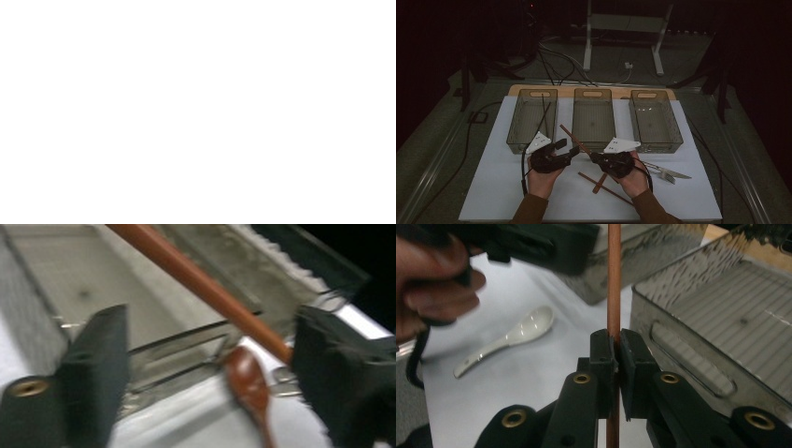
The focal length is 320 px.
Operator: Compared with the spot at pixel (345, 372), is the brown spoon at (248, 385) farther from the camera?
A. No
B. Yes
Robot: B
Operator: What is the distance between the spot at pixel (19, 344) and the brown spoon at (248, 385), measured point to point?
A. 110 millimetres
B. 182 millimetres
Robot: B
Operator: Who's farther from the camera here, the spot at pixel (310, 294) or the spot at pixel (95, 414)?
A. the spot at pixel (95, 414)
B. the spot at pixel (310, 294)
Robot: B
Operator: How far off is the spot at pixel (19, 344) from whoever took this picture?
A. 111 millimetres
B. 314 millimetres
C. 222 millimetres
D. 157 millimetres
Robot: C
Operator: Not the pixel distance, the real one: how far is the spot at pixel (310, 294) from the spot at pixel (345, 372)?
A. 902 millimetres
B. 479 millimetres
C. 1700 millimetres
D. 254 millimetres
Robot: D
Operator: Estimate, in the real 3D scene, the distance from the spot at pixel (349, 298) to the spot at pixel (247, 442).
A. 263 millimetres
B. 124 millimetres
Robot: A
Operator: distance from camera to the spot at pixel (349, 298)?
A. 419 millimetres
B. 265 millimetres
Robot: A
